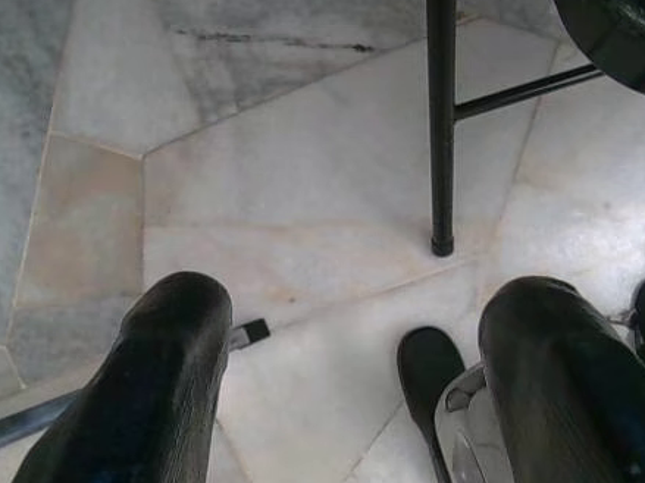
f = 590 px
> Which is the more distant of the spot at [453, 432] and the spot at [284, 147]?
spot at [284, 147]
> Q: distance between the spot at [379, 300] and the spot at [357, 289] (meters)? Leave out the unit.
0.025
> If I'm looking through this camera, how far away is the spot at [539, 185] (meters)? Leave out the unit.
0.601
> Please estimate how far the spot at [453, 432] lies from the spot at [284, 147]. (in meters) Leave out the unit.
0.348
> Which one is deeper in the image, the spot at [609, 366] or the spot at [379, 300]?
spot at [379, 300]
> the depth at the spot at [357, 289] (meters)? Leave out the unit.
0.599
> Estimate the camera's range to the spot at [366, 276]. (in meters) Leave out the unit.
0.600
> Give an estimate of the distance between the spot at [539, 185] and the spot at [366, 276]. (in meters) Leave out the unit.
0.196
